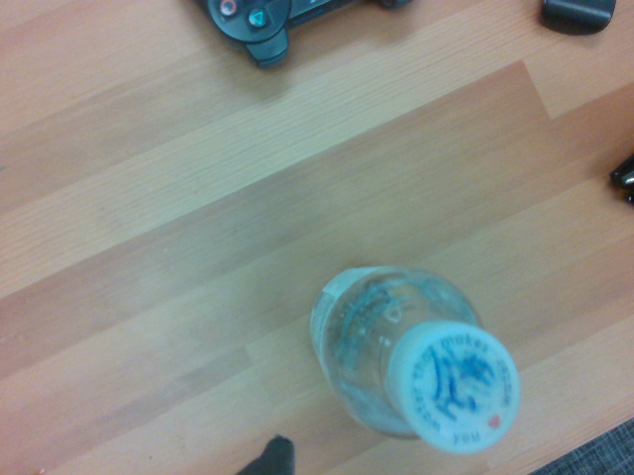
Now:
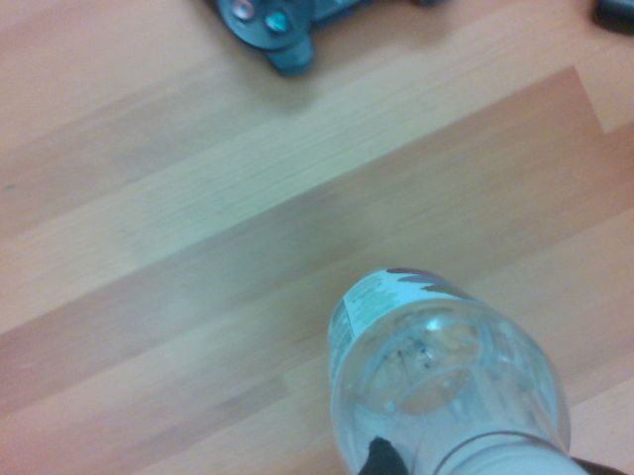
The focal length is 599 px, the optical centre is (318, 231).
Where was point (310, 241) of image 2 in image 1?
[275, 219]
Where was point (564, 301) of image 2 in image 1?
[510, 272]
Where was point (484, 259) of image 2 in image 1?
[437, 234]
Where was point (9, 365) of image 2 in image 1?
out of view
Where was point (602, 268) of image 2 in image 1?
[545, 241]
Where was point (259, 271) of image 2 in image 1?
[227, 247]
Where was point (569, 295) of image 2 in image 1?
[515, 266]
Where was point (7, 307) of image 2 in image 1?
out of view
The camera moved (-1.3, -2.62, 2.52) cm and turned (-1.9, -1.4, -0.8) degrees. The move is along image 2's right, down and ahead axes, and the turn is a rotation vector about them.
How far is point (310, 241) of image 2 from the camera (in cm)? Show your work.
Same point in image 1: (275, 219)
Lens distortion: small
Corrected for the turn = (275, 219) rotated by (1.9, 1.4, 0.8) degrees = (290, 199)
Shift in y = 199 − 241 = -42 px
Pixels from centre = 199 − 231 = -32 px
Depth = (focal length × move down − pixels from centre × move ahead) ÷ shift = (599 × (-2.62) − (-32) × 2.52) ÷ (-42) = (-1569.38 − (-80.64)) ÷ (-42) = -1488.74 ÷ (-42) = 35.4 cm
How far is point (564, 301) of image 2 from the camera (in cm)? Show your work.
Same point in image 1: (510, 272)
Lens distortion: small
Corrected for the turn = (510, 272) rotated by (1.9, 1.4, 0.8) degrees = (525, 255)
Shift in y = 255 − 301 = -46 px
Pixels from centre = 255 − 231 = 24 px
Depth = (focal length × move down − pixels from centre × move ahead) ÷ shift = (599 × (-2.62) − 24 × 2.52) ÷ (-46) = (-1569.38 − 60.48) ÷ (-46) = -1629.86 ÷ (-46) = 35.4 cm
